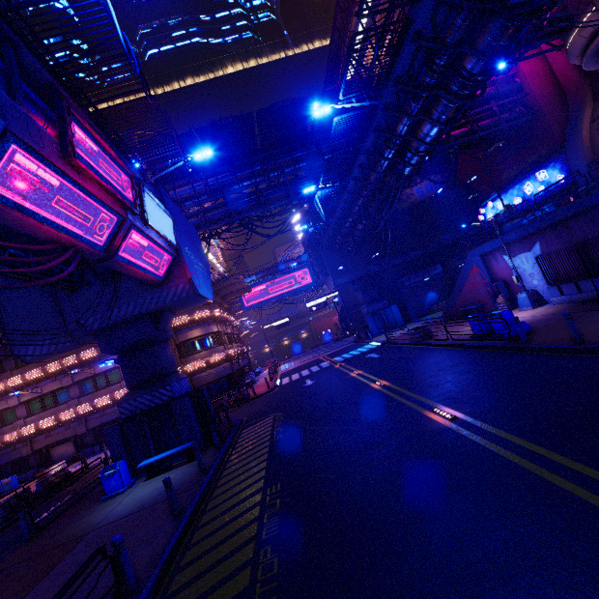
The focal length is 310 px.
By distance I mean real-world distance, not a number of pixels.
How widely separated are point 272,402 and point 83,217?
16.4m

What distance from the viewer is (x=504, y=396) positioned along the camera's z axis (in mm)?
8809

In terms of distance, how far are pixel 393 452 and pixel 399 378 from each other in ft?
24.2

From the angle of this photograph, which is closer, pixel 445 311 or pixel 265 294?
pixel 445 311

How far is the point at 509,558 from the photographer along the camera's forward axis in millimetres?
4121

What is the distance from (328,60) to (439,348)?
58483mm

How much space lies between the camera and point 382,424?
33.6ft

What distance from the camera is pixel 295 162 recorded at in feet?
85.7

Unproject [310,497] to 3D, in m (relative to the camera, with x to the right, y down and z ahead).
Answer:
(0.27, 4.79, 7.55)

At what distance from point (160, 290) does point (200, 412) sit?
6.90 metres

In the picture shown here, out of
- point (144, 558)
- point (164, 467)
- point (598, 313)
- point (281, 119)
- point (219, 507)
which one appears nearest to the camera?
point (144, 558)

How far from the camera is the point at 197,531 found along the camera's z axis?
26.3 ft

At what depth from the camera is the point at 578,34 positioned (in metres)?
16.2

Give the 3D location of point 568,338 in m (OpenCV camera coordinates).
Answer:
(9.48, 1.37, 10.84)

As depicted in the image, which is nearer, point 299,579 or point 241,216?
point 299,579

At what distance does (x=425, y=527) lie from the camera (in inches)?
205

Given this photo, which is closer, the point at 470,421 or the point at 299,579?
the point at 299,579

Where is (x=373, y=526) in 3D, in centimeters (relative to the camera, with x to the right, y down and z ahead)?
(136, 417, 573)

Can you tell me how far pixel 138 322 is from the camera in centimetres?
1606

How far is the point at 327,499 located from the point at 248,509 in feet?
7.70

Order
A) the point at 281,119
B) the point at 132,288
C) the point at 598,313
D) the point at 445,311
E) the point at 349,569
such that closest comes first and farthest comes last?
1. the point at 349,569
2. the point at 598,313
3. the point at 132,288
4. the point at 281,119
5. the point at 445,311

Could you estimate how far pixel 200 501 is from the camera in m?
9.65

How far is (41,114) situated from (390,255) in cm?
3475
